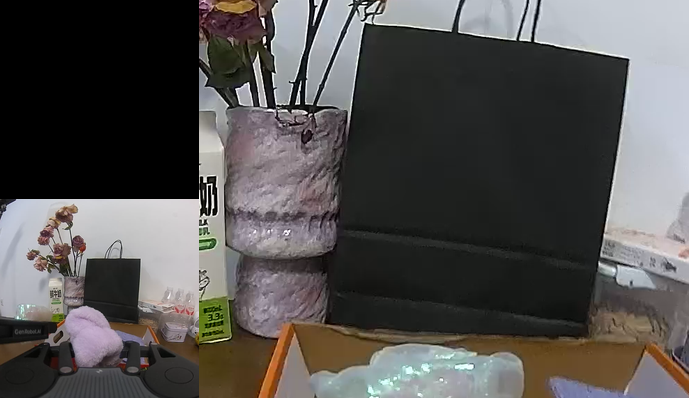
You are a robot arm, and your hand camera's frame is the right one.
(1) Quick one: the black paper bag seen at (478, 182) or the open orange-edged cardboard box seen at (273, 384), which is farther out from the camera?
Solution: the black paper bag
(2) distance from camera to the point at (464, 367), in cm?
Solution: roughly 11.4 centimetres
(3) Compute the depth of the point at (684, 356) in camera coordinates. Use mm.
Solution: roughly 534 millimetres
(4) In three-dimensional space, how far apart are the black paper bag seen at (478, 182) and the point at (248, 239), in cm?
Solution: roughly 22.8 centimetres
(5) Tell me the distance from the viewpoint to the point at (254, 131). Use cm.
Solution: roughly 46.9 centimetres
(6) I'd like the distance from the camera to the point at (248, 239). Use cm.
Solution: roughly 48.2 centimetres
